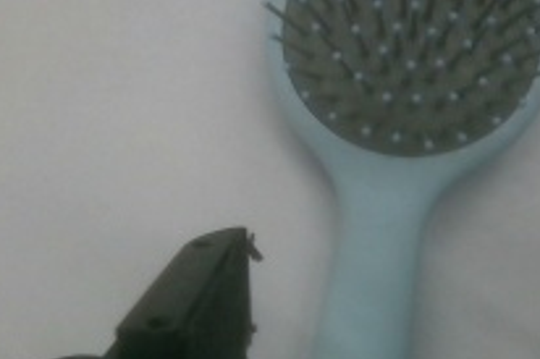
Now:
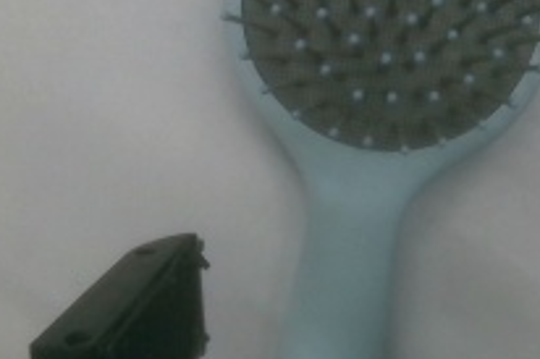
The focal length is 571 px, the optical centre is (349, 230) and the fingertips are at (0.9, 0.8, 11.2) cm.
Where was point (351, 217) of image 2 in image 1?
[379, 218]
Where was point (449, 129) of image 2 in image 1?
[467, 135]
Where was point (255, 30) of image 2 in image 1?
[293, 48]
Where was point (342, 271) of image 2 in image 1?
[371, 268]
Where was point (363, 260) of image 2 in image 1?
[390, 258]
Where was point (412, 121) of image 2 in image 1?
[434, 128]
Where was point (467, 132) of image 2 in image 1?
[483, 138]
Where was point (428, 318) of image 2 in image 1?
[451, 320]
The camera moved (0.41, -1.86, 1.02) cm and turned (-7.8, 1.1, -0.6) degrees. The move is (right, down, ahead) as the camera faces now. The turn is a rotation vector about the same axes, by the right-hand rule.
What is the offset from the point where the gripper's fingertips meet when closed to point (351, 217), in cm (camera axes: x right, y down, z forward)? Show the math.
Match in image 1: (379, 218)
Lens distortion: small
Without the rotation = (379, 218) rotated by (7.8, -1.1, 0.6) degrees = (369, 140)
Parallax in y = 140 - 217 = -77 px
Pixels from centre = 140 - 230 = -90 px
Depth = (focal length · move down - pixels from centre · move ahead) / parallax = (571 · (-1.86) - (-90) · 1.02) / (-77) = (-1062.06 - (-91.8)) / (-77) = -970.26 / (-77) = 12.6 cm
Right of the camera = (x - centre x) · depth / focal length = (351 - 349) · 12.6 / 571 = 0.0 cm
Down from the camera = (y - centre y) · depth / focal length = (217 - 230) · 12.6 / 571 = -0.3 cm
From the fingertips = (right, down, depth) - fingertips = (0.0, -0.3, 12.6) - (0.9, 0.8, 11.2) = (-0.9, -1.1, 1.4) cm
Would the fingertips close on that exact spot? no
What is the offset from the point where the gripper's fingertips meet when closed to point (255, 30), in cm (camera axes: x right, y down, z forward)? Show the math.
Match in image 1: (293, 48)
Lens distortion: small
Without the rotation = (293, 48) rotated by (7.8, -1.1, 0.6) degrees = (281, -43)
Parallax in y = -43 - 30 = -73 px
Pixels from centre = -43 - 230 = -273 px
Depth = (focal length · move down - pixels from centre · move ahead) / parallax = (571 · (-1.86) - (-273) · 1.02) / (-73) = (-1062.06 - (-278.46)) / (-73) = -783.6 / (-73) = 10.7 cm
Right of the camera = (x - centre x) · depth / focal length = (255 - 349) · 10.7 / 571 = -1.8 cm
Down from the camera = (y - centre y) · depth / focal length = (30 - 230) · 10.7 / 571 = -3.7 cm
From the fingertips = (right, down, depth) - fingertips = (-1.8, -3.7, 10.7) - (0.9, 0.8, 11.2) = (-2.7, -4.5, -0.5) cm
Would the fingertips close on that exact spot? no
